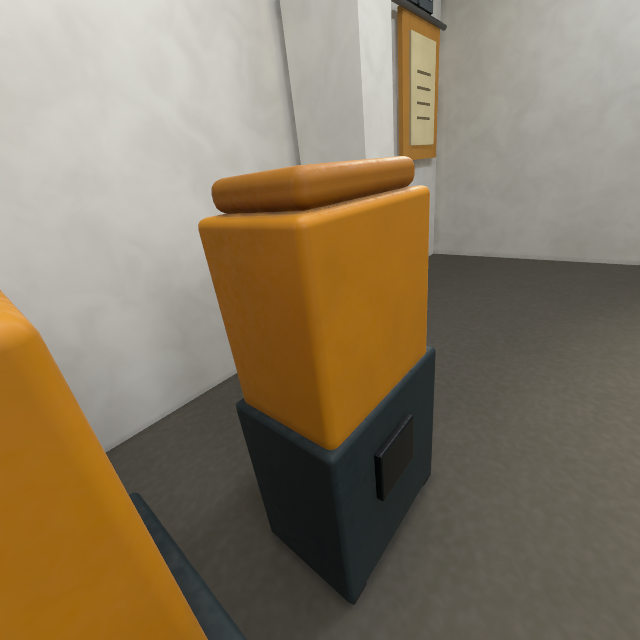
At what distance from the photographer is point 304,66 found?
249.5cm

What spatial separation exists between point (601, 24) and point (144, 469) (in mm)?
6273

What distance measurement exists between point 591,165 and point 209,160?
471.1cm

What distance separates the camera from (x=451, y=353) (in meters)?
2.778

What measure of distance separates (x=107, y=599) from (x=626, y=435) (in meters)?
2.491

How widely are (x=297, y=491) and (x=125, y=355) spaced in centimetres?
165.3

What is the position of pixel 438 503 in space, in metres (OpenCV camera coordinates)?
(0.594, 0.919, 1.577)

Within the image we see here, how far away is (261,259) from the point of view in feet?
2.622

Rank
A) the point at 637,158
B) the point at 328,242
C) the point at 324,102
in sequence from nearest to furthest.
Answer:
the point at 328,242, the point at 324,102, the point at 637,158

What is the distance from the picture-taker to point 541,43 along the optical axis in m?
3.919

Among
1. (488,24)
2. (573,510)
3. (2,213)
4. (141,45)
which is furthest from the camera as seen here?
(488,24)

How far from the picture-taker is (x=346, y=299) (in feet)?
2.768

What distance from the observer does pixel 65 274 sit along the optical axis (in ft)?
5.996

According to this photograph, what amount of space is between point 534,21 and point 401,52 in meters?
1.748

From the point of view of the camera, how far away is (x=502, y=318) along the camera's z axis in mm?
3250

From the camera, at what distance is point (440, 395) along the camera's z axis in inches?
90.52

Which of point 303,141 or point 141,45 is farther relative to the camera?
point 303,141

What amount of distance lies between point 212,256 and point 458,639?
5.159ft

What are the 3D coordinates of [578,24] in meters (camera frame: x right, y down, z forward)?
(3.013, -3.444, 3.669)

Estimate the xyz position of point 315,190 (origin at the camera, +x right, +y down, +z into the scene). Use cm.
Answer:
(-1.0, -29.7, 72.1)

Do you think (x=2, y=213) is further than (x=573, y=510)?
Yes

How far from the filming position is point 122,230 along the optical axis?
2002mm

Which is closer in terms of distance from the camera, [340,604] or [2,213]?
[340,604]
